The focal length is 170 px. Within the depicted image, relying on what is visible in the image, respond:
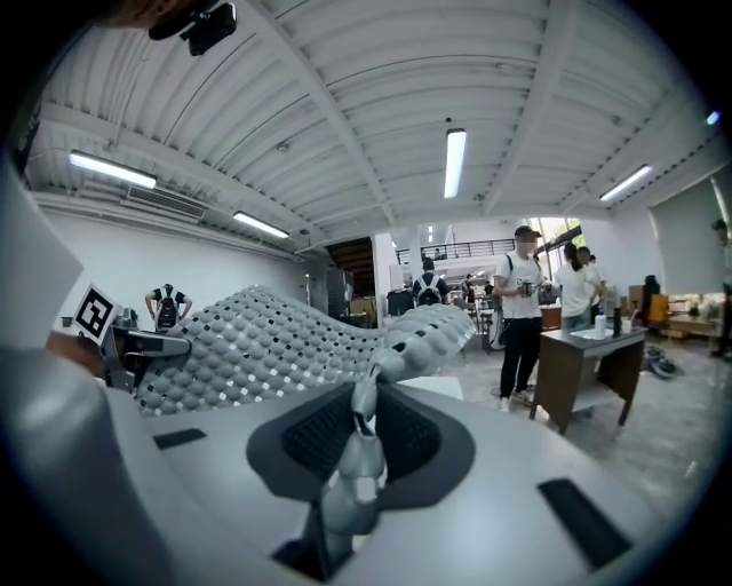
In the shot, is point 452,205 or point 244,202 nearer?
point 244,202

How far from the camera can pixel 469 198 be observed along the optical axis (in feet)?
8.658

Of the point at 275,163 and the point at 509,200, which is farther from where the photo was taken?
the point at 509,200

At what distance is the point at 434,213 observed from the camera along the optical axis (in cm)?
308.3

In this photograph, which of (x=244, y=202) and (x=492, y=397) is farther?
(x=244, y=202)

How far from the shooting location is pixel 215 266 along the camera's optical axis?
2712 millimetres

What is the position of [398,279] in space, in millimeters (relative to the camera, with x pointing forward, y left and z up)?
(5012, -870, 388)

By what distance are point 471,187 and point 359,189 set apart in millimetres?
1818

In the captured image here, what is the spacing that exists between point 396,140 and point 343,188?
107.6 cm

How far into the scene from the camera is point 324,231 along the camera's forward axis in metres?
3.719

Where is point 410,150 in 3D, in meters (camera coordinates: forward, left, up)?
(1.671, -0.484, 1.682)

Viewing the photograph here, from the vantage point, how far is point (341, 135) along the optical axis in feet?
4.235

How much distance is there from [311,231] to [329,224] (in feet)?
1.368

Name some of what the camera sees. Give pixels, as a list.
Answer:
- mat (262,338)

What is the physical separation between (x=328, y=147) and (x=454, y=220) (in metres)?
2.543

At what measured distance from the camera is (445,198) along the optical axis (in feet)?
8.883

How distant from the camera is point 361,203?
9.160ft

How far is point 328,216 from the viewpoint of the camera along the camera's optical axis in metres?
2.811
